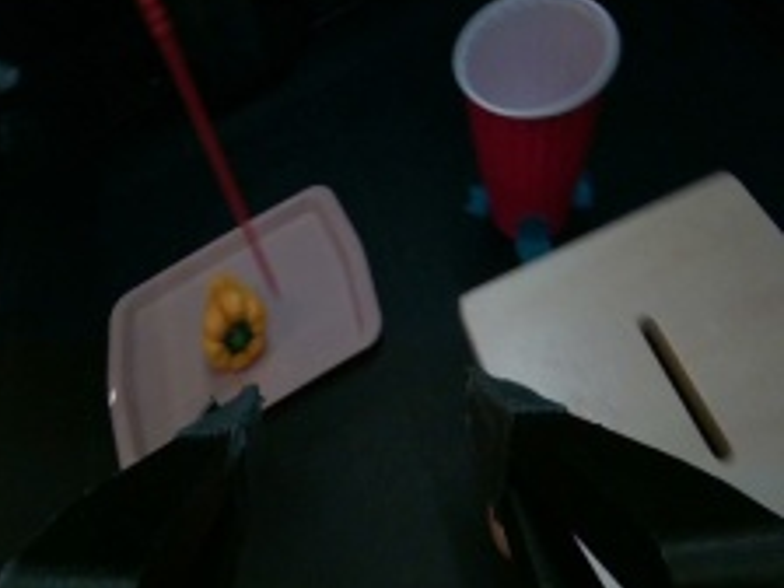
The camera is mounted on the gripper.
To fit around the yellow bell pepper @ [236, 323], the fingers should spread 4.5 centimeters.
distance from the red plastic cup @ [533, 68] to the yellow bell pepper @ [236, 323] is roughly 26.7 centimeters
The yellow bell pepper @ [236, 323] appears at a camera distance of 41.6 centimeters.
